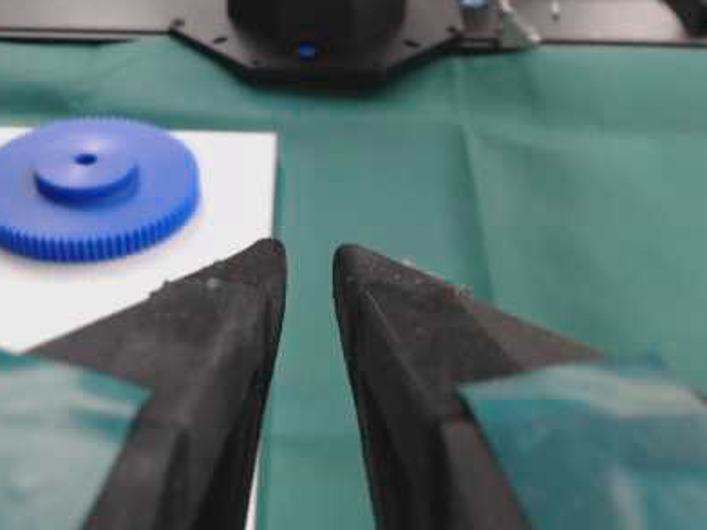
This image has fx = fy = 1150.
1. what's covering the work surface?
a creased green cloth
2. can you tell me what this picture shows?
a gripper's two dark fingers reach over a green cloth, with a blue gear on a white sheet to the left and a black base at the back.
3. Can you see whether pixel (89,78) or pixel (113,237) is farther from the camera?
That's pixel (89,78).
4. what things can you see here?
a blue gear, a white sheet, green cloth, dark gripper fingers and a black base
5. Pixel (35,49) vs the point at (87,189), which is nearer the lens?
The point at (87,189), it seems.
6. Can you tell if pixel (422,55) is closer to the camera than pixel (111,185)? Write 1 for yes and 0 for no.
0
